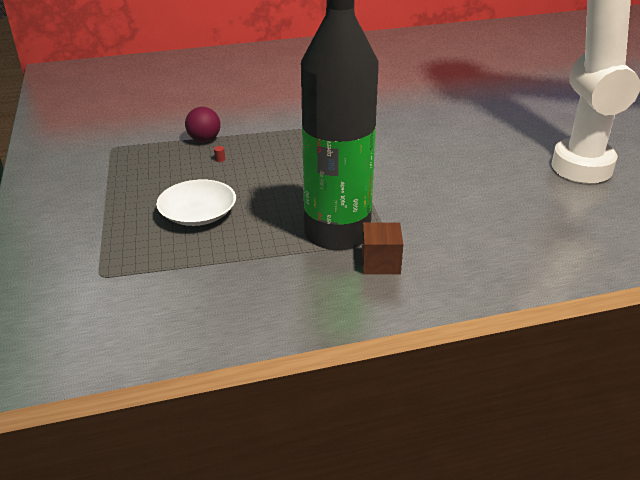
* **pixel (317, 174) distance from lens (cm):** 81.0
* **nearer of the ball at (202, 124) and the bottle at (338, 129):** bottle
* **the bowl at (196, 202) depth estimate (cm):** 95.2
